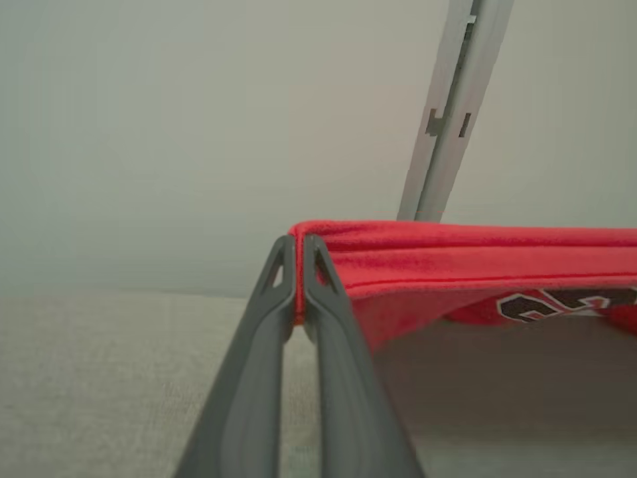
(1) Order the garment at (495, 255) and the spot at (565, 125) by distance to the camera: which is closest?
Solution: the garment at (495, 255)
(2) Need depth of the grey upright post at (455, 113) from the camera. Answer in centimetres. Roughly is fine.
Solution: about 45 centimetres
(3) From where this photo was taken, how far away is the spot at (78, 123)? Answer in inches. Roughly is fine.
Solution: about 16 inches
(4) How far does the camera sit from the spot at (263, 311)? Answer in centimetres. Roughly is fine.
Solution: about 8 centimetres
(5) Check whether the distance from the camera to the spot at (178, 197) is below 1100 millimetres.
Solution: yes
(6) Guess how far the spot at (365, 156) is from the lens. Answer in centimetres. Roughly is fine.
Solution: about 47 centimetres
